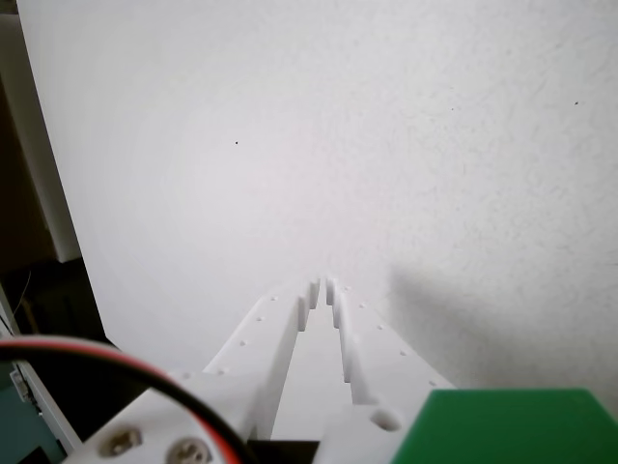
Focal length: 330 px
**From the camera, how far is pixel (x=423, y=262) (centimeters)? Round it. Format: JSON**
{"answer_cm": 13}

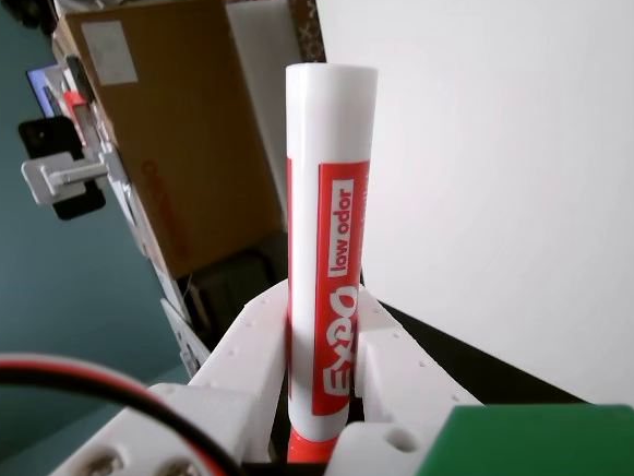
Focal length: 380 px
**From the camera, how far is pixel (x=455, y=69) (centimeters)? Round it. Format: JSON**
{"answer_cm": 31}

